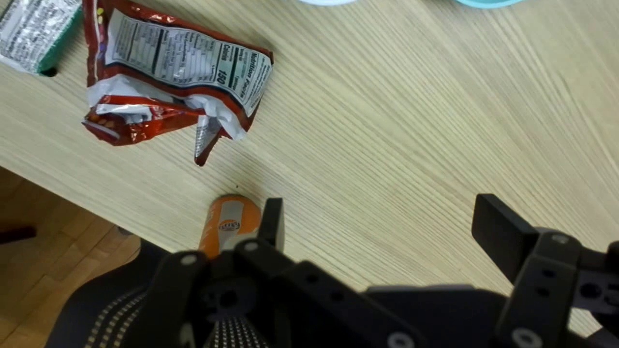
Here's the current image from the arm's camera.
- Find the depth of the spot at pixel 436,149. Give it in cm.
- around 37.1 cm
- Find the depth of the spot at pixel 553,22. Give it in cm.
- around 32.2 cm
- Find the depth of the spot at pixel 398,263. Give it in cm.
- around 44.1 cm
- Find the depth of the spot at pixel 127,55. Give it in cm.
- around 23.6 cm
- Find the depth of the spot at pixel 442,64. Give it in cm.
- around 32.9 cm
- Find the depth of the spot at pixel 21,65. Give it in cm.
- around 27.9 cm
